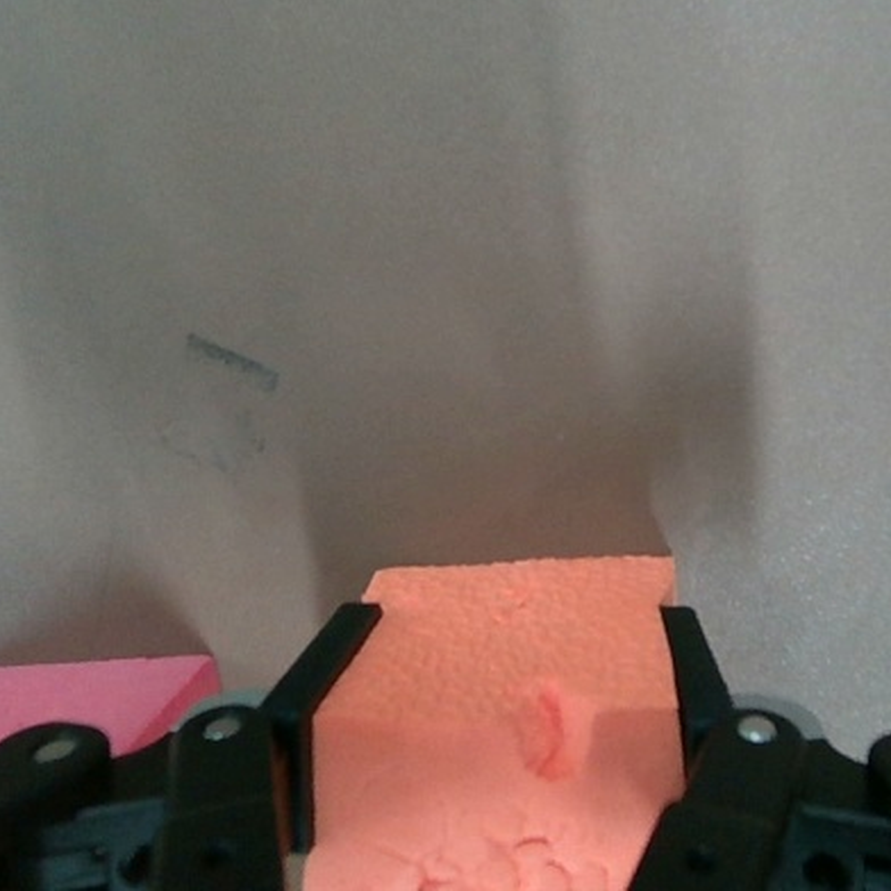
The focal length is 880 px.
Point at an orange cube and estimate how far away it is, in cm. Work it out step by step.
Position in the image: (501, 708)
Edge pixels: (312, 723), (678, 723)
Size in pixels = 678 − 312 = 366 px
Actual size ≈ 5.3 cm
Distance from the camera = focal length × actual size ÷ size in pixels = 880 × 5.3 ÷ 366 = 12.7 cm
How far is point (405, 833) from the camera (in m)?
0.12
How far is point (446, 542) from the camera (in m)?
0.18
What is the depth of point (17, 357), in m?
0.18
